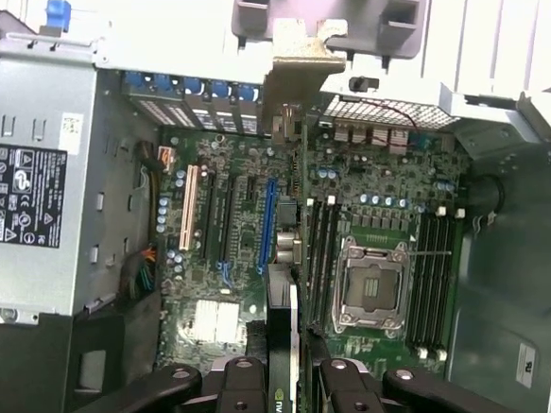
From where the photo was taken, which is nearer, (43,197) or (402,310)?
(43,197)

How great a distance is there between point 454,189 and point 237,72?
0.896ft

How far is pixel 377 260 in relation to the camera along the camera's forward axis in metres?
0.39

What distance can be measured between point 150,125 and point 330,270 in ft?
0.76

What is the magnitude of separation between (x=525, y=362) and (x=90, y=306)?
32.8 centimetres

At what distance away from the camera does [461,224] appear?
39.3cm

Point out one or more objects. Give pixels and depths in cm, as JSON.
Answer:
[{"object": "gpu", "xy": [284, 338], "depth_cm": 13.2}]

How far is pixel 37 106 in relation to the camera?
0.24 metres

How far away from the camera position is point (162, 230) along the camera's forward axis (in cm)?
37.9

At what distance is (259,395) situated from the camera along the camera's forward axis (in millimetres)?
89

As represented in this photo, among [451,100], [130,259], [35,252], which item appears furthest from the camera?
[130,259]

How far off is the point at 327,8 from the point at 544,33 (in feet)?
0.80

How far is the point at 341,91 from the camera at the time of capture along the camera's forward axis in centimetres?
24.2

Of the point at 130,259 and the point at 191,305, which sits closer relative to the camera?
the point at 130,259

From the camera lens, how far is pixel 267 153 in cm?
39.0

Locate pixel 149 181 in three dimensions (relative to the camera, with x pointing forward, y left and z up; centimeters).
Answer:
(37.1, 12.6, 2.5)

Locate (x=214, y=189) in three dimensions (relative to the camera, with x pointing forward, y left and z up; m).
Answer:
(0.384, 0.064, 0.017)

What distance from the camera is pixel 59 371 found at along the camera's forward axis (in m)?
0.24
